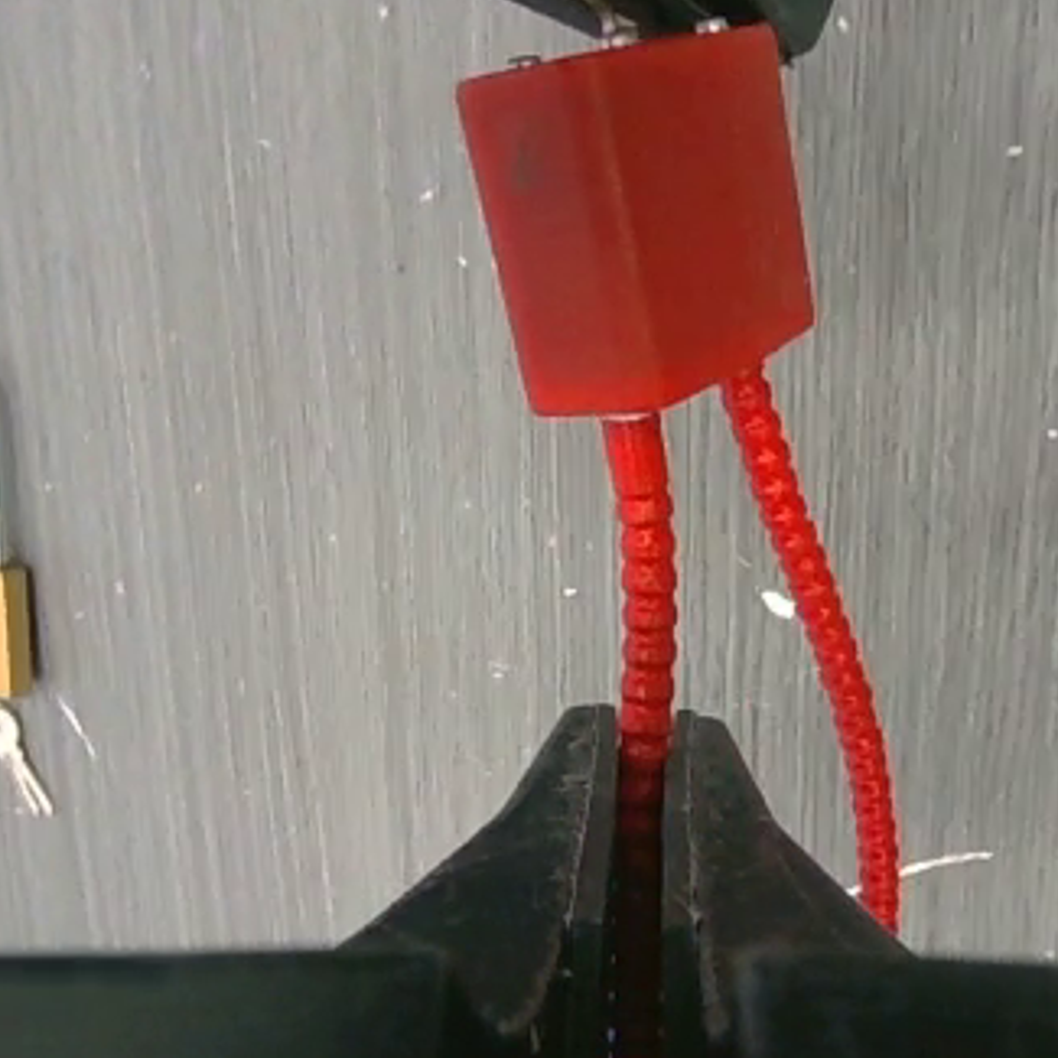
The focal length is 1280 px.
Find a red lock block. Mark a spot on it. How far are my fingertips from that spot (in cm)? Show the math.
Where the fingertips would meet: at (629, 738), depth ≈ 14.9 cm
Red lock block: at (636, 187), depth ≈ 10.9 cm
Ahead = object depth - fingertip depth = 10.9 - 14.9 = -4.0 cm
Right of the fingertips ≈ 0.1 cm
Down from the fingertips ≈ -5.2 cm
Straight-line distance = √(ahead² + right² + down²) = √((-4.0)² + 0.1² + (-5.2)²) = 6.6 cm
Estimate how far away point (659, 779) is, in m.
0.12
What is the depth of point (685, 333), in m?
0.12
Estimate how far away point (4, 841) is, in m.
0.47
